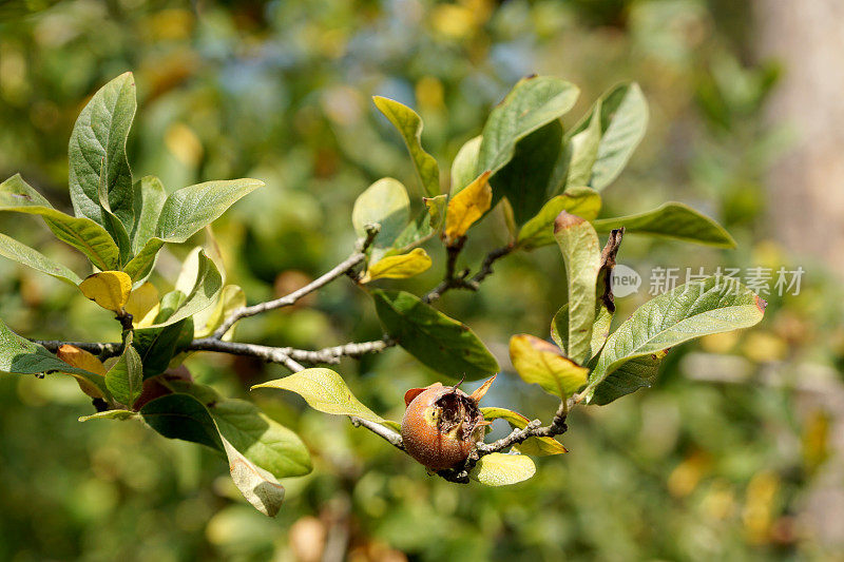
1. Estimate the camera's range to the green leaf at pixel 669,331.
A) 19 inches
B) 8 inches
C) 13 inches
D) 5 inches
C)
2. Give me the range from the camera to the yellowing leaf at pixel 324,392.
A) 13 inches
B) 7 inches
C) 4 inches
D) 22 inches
A)
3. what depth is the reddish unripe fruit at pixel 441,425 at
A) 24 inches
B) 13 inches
B)
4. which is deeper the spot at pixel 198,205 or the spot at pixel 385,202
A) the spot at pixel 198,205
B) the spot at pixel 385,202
B)
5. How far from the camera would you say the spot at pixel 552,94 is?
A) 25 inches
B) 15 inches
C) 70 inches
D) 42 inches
B)
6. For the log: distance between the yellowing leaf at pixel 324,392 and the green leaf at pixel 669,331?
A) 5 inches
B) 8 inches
A)
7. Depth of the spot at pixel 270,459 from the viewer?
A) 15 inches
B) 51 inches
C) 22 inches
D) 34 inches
A)
